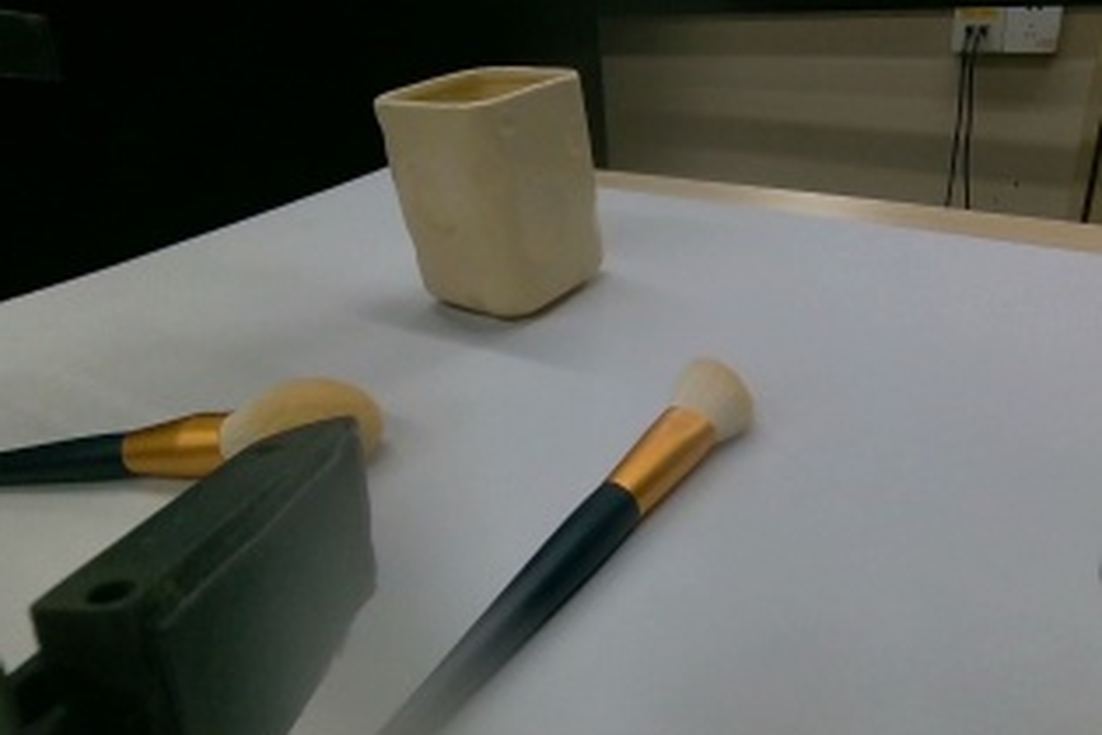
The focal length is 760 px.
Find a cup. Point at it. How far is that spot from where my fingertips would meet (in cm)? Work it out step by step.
Where the fingertips would meet: pixel (727, 435), depth ≈ 11.2 cm
Cup: pixel (484, 131), depth ≈ 33.5 cm
Ahead = object depth − fingertip depth = 33.5 − 11.2 = 22.3 cm
Right of the fingertips ≈ -8.9 cm
Down from the fingertips ≈ -12.1 cm
Total distance = √(ahead² + right² + down²) = √(22.3² + (-8.9)² + (-12.1)²) = 26.9 cm
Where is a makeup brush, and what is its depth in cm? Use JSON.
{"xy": [708, 418], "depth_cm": 27.4}
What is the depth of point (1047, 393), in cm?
29.1
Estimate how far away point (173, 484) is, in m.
0.293
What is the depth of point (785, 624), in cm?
21.1
